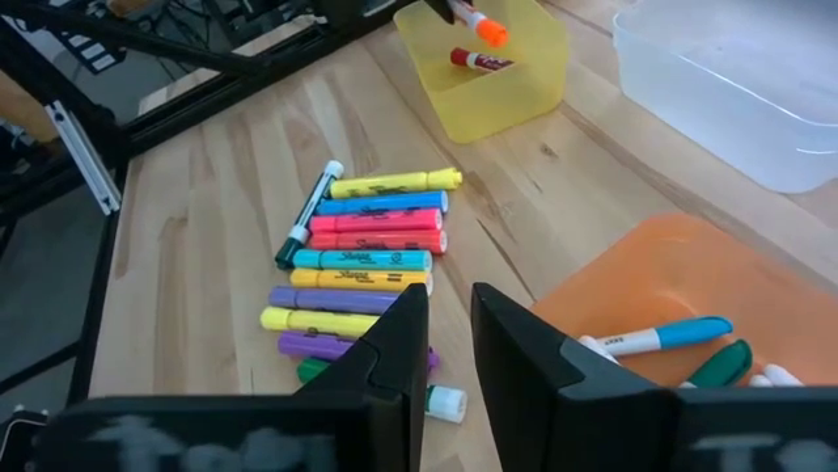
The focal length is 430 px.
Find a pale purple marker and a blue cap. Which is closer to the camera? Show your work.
Pale purple marker: at (297, 345), depth ≈ 31.0 cm
Blue cap: at (697, 329), depth ≈ 23.5 cm
Comparison: 23.5 < 31.0
Answer: blue cap
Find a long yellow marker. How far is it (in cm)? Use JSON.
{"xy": [443, 178], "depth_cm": 36.8}
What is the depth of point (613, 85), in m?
0.391
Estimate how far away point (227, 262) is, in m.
0.412
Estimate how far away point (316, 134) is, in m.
0.498
